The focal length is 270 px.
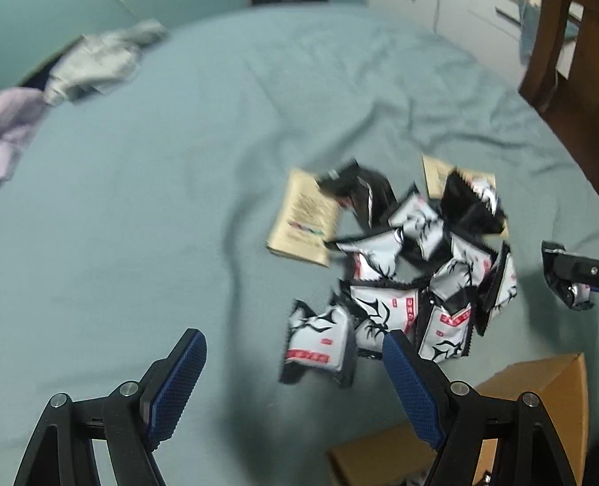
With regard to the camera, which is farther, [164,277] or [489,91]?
[489,91]

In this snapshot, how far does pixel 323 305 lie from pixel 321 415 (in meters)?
0.076

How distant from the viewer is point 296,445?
0.141m

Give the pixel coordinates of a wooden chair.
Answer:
[595,72]

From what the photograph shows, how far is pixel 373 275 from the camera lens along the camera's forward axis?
17.0cm

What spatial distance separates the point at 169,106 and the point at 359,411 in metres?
0.392

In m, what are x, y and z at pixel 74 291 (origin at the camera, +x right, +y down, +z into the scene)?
(-0.203, 0.040, 0.181)

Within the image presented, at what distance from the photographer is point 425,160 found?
0.802 ft

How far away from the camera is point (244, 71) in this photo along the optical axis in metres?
0.340

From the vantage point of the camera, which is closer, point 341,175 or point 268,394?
point 268,394

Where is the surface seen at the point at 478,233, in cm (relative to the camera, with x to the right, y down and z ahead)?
(13.4, -0.9, 17.3)

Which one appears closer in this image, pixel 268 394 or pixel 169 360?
pixel 169 360

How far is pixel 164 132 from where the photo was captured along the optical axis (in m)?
0.275

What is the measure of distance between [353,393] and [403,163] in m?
0.209

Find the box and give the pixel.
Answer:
(562, 414)

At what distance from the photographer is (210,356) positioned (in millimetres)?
164

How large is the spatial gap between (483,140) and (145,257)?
399mm

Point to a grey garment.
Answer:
(103, 59)

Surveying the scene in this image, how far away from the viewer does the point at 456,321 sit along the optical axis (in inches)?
5.61

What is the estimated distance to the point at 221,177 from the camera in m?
0.234
